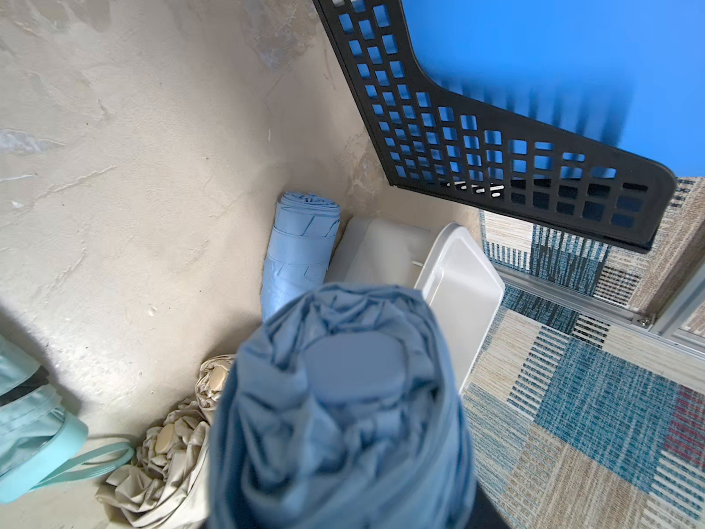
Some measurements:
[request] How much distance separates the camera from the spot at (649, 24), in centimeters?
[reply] 18.5 centimeters
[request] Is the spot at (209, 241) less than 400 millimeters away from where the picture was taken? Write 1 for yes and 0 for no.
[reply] 1
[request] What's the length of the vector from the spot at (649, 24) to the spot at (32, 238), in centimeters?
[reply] 41.4 centimeters
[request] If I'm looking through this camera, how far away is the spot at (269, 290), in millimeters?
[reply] 300 millimeters
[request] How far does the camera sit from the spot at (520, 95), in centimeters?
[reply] 25.1 centimeters
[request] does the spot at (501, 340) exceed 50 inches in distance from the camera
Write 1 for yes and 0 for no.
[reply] 0
